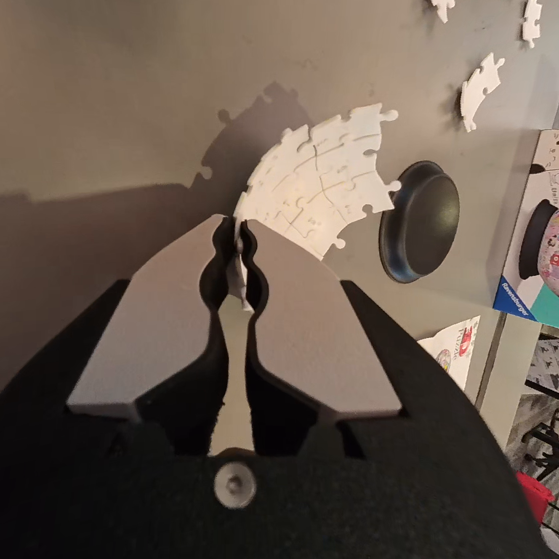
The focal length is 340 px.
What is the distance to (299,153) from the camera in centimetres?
14.8

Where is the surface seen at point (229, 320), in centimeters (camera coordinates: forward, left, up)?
(17.6, 2.7, -2.0)

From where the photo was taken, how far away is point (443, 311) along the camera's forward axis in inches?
13.16

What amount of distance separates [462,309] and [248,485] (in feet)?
1.171

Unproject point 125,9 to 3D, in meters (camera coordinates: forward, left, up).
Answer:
(0.106, 0.055, 0.096)

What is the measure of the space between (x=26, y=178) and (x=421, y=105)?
237mm

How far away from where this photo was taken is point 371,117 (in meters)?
0.144

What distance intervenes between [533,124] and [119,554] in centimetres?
45.3

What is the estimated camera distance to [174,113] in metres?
0.128

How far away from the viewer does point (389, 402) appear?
2.75 inches

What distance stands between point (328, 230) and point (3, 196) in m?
0.145

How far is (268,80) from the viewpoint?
152 mm

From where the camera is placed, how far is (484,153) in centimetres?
30.7

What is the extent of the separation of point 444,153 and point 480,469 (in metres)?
0.257

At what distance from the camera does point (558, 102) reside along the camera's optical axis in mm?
382

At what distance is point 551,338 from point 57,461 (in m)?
2.772

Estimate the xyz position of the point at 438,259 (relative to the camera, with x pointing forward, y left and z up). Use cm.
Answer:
(27.4, -11.8, 1.8)

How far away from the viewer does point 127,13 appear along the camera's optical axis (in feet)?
0.352
